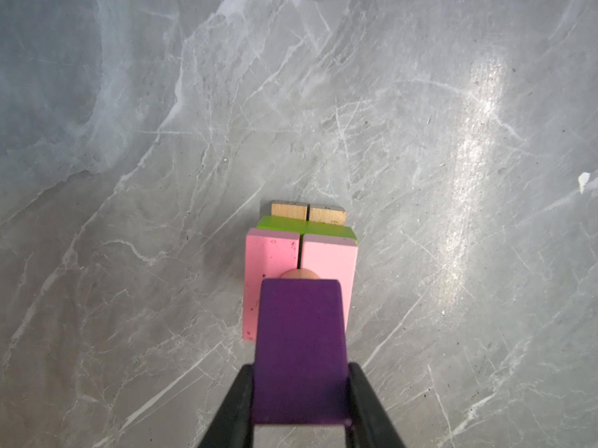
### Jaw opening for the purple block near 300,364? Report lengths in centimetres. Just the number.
2.9

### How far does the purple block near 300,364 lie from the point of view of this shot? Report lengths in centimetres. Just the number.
8.6

